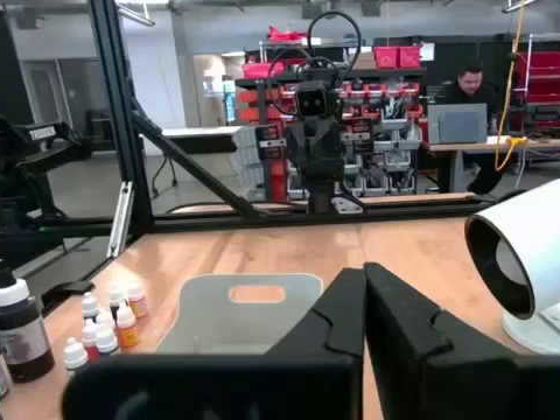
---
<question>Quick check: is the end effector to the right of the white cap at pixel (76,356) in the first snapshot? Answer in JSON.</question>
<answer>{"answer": true}</answer>
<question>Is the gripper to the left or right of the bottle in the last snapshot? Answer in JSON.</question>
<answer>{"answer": "right"}</answer>
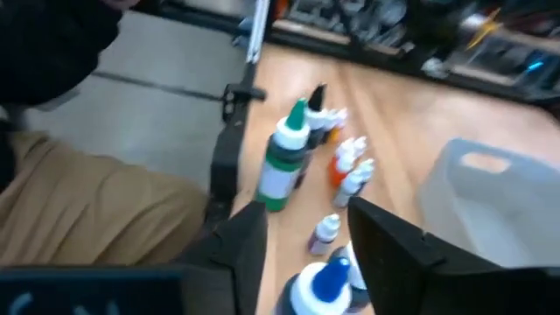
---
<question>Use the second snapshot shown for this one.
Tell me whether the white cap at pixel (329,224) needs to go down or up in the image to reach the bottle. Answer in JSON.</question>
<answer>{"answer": "up"}</answer>
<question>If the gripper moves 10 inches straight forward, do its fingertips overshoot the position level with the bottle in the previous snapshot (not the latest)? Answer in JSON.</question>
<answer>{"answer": true}</answer>
